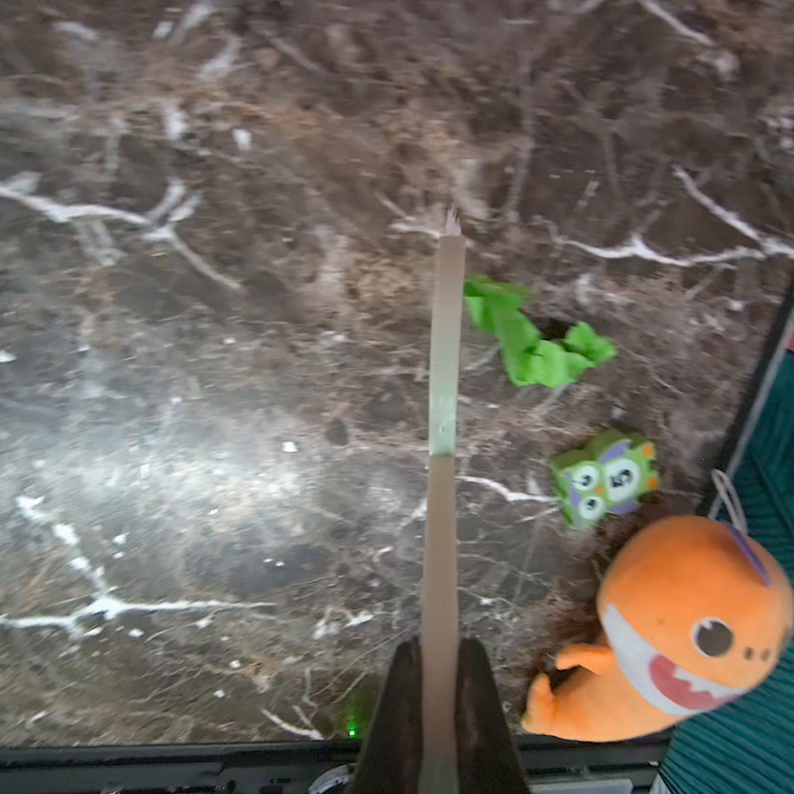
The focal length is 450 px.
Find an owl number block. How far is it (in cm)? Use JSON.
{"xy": [608, 472], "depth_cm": 30.7}
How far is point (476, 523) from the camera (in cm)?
32.0
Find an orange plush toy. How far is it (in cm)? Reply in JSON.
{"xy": [697, 605], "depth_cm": 27.0}
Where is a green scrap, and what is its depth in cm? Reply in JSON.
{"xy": [546, 362], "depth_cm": 27.4}
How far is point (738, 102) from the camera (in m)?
0.27
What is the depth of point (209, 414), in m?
0.26
